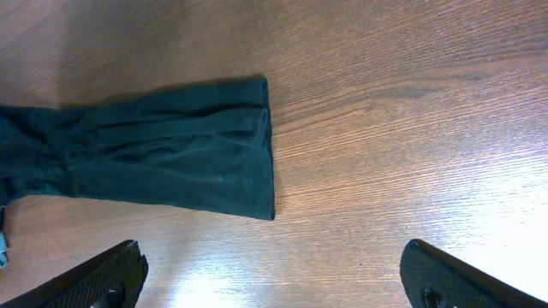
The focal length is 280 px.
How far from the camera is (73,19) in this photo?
408mm

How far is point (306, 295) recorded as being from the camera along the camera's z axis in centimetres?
32.9

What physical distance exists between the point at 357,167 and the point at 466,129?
103 millimetres

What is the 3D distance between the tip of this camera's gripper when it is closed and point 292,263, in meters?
0.26

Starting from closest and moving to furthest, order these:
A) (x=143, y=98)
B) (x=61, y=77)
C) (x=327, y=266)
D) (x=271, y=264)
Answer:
(x=327, y=266) < (x=271, y=264) < (x=143, y=98) < (x=61, y=77)

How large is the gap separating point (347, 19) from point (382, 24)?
3.4cm

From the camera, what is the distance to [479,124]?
0.25m

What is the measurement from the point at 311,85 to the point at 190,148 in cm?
16.8

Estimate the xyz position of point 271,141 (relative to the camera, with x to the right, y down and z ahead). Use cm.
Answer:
(0.0, -1.3, 31.9)

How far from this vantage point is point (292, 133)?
0.31 metres

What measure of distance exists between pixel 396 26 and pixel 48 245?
0.64 metres

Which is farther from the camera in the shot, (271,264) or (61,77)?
(61,77)

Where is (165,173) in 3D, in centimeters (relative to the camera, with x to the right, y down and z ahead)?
(-14.2, 2.7, 37.2)

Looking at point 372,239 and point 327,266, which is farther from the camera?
point 327,266

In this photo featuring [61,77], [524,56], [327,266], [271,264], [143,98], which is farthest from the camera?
[61,77]

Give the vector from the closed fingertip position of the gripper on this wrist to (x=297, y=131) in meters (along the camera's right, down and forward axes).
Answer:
(0.029, -0.059, 0.214)

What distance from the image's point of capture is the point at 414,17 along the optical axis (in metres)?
0.26

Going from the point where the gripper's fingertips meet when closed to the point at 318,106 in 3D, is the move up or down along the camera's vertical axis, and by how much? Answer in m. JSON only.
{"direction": "up", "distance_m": 0.085}

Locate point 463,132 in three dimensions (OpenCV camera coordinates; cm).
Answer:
(17.7, -1.9, 25.3)

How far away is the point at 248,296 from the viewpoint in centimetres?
35.8

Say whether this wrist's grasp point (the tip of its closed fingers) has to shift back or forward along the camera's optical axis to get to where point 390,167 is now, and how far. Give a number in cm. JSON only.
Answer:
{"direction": "forward", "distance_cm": 18.5}

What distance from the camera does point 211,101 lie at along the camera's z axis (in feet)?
1.11

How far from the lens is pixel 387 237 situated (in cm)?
28.8

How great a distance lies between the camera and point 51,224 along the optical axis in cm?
48.7

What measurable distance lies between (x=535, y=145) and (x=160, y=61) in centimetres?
40.9

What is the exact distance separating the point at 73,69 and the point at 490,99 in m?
0.53

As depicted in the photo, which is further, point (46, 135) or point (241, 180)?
point (46, 135)
